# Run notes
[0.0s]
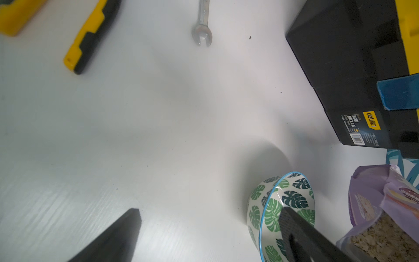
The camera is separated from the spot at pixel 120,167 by 142mm.
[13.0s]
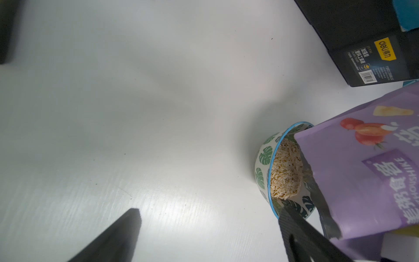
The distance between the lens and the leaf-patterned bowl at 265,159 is 169mm.
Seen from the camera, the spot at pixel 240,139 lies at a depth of 204mm.
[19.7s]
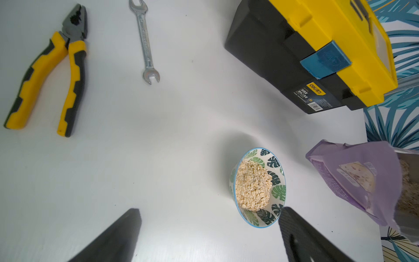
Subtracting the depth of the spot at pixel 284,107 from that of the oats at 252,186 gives -148mm.
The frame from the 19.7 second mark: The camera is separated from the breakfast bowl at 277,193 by 273mm.
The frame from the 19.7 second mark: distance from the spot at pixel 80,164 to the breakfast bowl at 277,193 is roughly 314mm
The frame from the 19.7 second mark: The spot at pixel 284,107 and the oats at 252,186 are 251mm apart.
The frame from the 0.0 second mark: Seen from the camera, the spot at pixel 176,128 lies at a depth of 171mm.
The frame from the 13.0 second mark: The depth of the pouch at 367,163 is 124mm.
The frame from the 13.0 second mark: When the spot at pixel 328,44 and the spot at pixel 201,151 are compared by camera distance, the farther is the spot at pixel 328,44.
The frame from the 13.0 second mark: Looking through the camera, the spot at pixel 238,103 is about 200mm away.
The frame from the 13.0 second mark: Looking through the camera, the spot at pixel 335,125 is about 154mm away.
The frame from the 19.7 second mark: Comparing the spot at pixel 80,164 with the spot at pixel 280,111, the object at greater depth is the spot at pixel 280,111.
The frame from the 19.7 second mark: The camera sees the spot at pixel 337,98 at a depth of 352mm.
